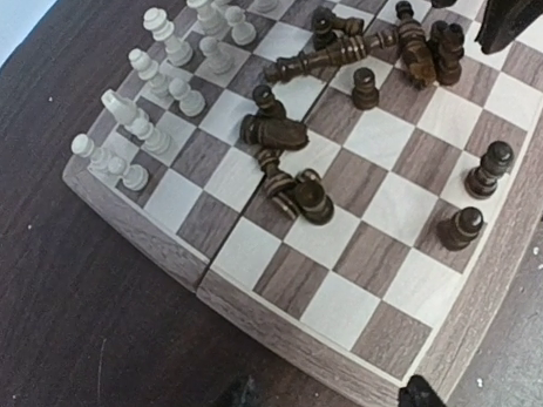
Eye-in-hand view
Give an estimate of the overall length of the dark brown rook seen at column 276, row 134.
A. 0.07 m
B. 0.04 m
B
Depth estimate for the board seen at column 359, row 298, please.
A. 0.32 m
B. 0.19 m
B
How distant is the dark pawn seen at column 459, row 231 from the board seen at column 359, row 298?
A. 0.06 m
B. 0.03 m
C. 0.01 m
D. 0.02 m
A
